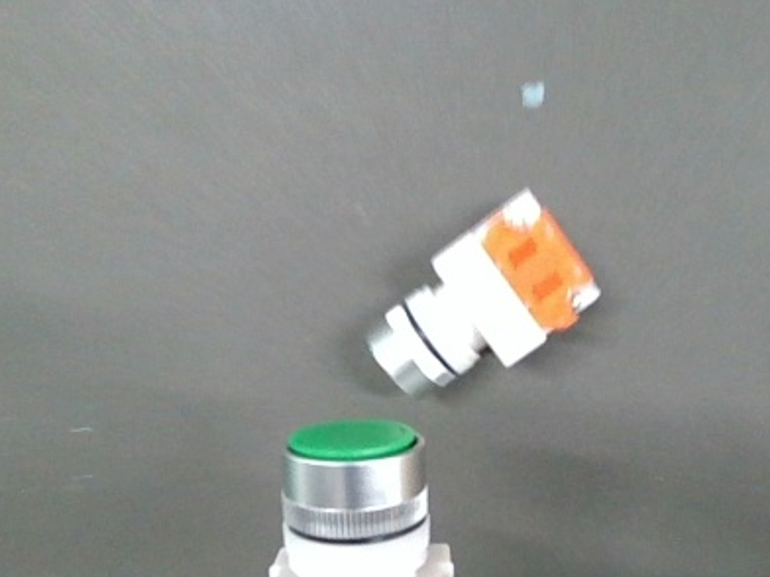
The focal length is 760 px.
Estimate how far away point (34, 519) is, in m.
0.267
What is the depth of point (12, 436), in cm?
26.1
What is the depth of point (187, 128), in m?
0.236
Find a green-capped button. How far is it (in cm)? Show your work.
Pixel: (338, 442)
Edge pixels: (289, 440), (415, 440)
Size in the image = 415 - 289 = 126 px
True size ≈ 2.4 cm
Distance = focal length · true size / size in the image = 760 · 2.4 / 126 = 14.5 cm
